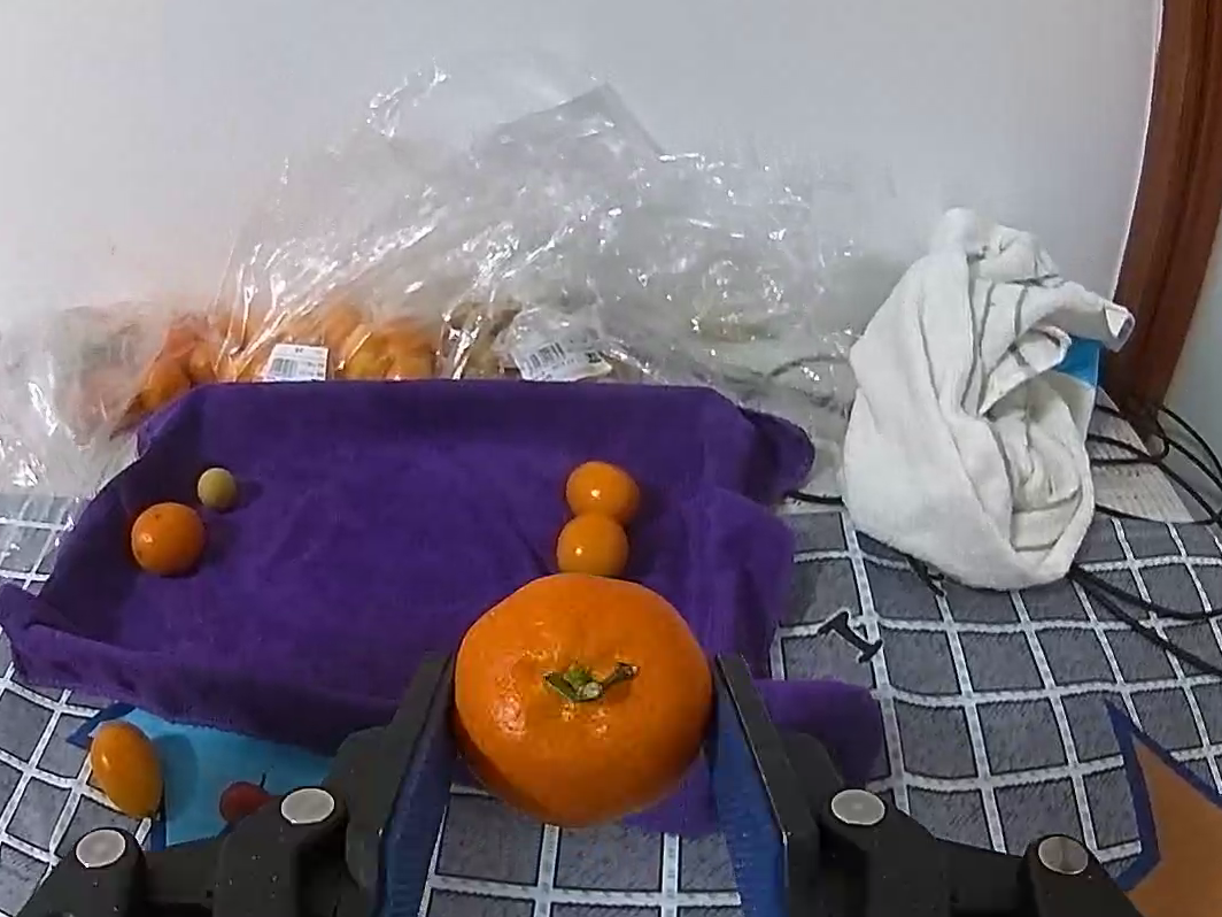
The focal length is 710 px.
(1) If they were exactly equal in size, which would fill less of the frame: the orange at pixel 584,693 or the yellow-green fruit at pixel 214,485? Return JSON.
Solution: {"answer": "the yellow-green fruit"}
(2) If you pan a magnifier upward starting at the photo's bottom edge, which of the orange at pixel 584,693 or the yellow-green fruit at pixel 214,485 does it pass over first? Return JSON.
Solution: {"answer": "the orange"}
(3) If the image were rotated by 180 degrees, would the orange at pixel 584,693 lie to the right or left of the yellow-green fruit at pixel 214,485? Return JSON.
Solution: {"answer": "left"}
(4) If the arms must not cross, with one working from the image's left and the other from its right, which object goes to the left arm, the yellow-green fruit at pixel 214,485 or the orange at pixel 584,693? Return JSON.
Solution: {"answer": "the yellow-green fruit"}
